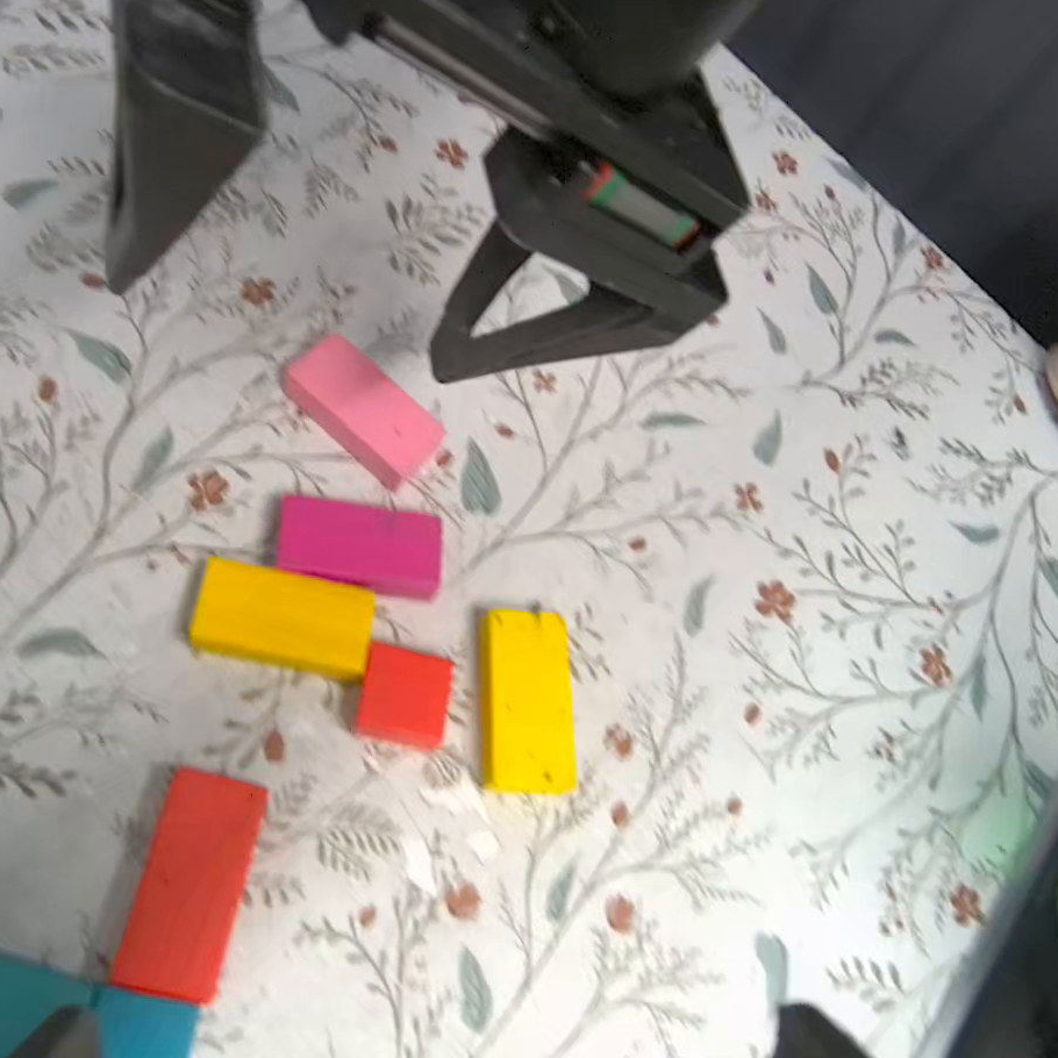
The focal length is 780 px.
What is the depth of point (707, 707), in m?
0.306
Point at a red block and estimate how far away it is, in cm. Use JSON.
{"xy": [216, 808], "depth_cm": 24.0}
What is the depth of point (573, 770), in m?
0.270
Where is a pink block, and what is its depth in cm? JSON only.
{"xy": [341, 386], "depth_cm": 30.1}
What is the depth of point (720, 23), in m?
0.117
